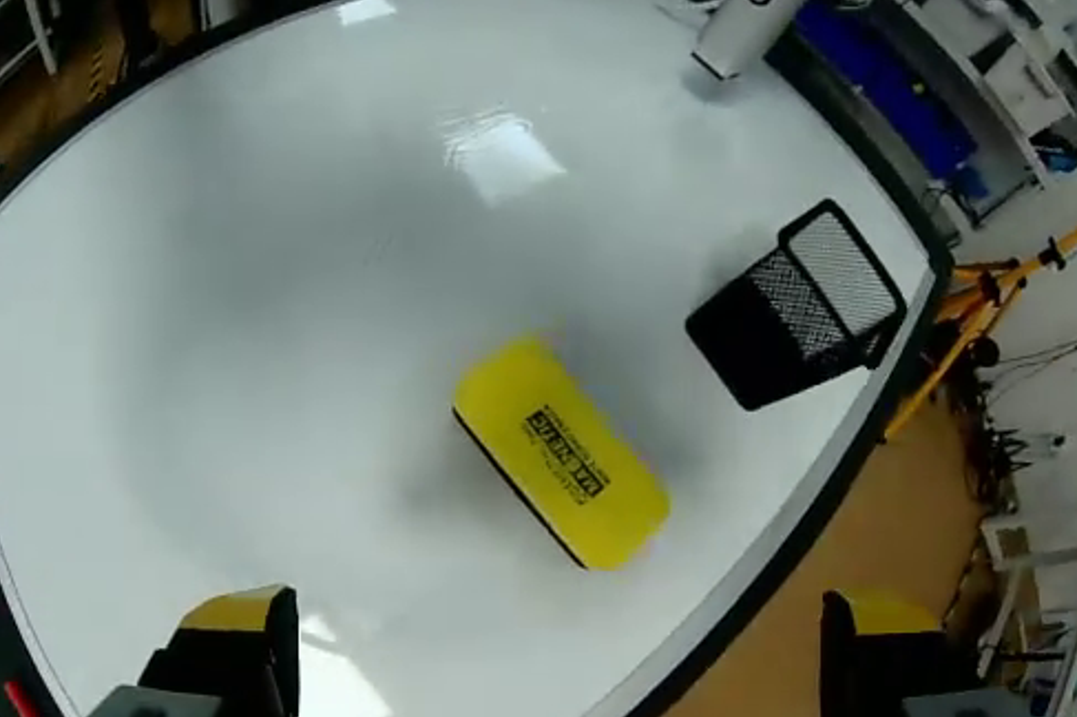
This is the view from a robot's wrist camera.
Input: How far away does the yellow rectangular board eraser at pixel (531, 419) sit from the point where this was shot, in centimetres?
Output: 20.7 centimetres.
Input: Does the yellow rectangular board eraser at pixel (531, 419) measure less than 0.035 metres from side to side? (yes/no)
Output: No.
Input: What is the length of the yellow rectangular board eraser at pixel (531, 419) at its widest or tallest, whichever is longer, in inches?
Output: 4.4 inches.
